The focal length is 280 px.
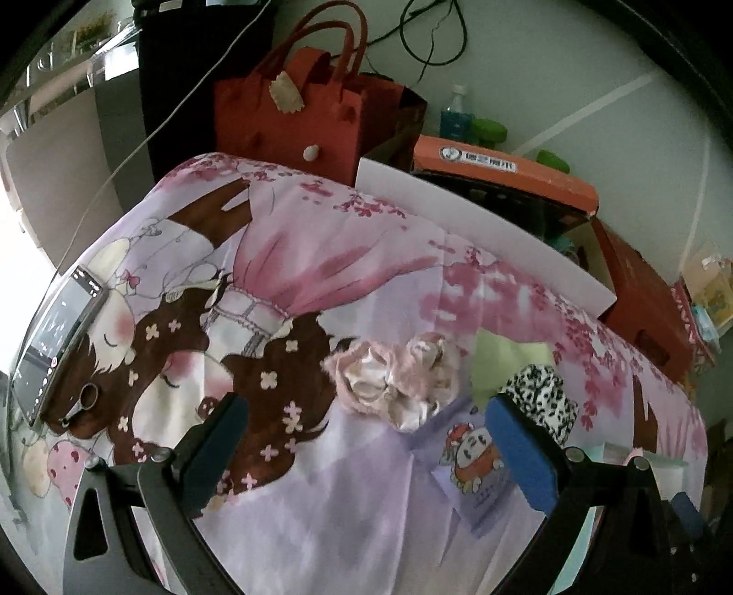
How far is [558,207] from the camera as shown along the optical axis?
0.259 metres

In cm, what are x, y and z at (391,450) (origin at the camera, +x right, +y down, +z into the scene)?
(1.7, 8.8, 16.8)

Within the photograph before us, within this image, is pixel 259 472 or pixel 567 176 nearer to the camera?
pixel 259 472

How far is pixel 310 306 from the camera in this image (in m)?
0.221

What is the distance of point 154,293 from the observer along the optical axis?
7.44 inches

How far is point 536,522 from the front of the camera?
0.476 feet

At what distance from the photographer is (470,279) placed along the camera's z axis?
0.276 meters

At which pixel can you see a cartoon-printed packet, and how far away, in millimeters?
[477,462], 146 millimeters

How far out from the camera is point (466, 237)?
33.4cm

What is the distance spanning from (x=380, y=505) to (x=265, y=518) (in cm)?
7.2

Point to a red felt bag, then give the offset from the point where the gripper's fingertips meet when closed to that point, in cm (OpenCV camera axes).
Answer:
(298, 110), offset (-9.6, -32.9, 18.8)

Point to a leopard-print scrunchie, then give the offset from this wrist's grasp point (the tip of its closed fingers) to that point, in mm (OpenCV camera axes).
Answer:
(545, 398), offset (125, 23, 29)

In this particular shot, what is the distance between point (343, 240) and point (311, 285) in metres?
0.066

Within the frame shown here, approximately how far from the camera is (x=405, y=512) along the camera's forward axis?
14.5cm

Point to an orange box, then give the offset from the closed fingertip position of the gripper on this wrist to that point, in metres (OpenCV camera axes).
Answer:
(504,170), offset (0.157, -0.198, 0.127)

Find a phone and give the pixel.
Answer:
[60, 339]

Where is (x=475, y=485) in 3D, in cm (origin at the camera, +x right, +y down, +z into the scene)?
(6.9, 10.7, 14.3)

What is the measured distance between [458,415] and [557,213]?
0.288 meters

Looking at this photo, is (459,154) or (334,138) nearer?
(459,154)

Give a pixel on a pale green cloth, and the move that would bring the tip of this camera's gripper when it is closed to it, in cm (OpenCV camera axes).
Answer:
(504, 362), offset (12.2, 0.7, 9.2)

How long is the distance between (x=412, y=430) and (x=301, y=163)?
15.33 inches

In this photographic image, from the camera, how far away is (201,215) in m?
0.249

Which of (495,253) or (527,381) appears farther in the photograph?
(495,253)
